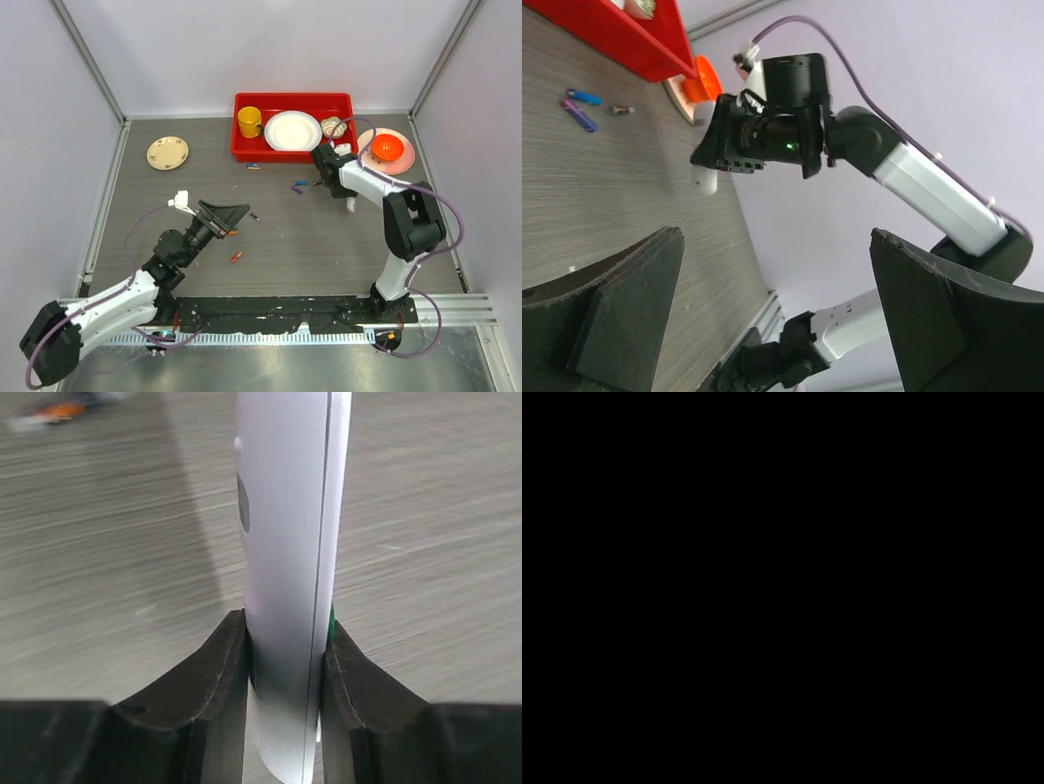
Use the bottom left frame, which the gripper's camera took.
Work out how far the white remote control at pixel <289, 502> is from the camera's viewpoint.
9.0 centimeters
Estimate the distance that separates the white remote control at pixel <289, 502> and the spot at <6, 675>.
17.6 centimeters
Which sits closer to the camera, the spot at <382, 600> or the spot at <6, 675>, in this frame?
the spot at <6, 675>
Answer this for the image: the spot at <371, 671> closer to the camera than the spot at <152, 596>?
yep
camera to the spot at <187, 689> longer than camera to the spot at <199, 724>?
yep
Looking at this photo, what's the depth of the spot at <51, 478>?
19.4 centimeters
